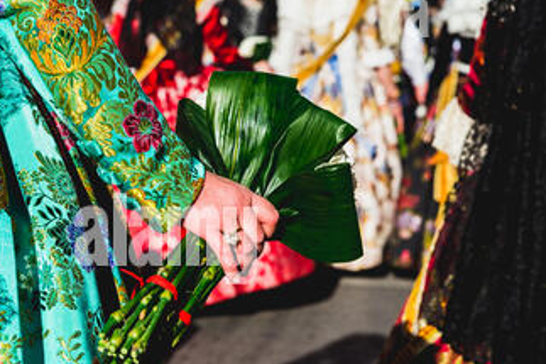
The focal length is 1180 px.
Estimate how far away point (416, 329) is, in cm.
156.1
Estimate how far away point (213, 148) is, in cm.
121.9
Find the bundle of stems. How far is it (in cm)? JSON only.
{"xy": [271, 170], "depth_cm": 121.1}
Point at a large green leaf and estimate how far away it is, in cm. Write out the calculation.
Location: (249, 119)
Edge pixels: (240, 182), (256, 73)
Apparent size = √((256 - 240)² + (182 - 73)²) = 110 px
Physical size ≈ 11.2 cm
Distance from the camera = focal length × physical size / apparent size = 1180 × 11.2 / 110 = 120.1 cm
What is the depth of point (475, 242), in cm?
141.2
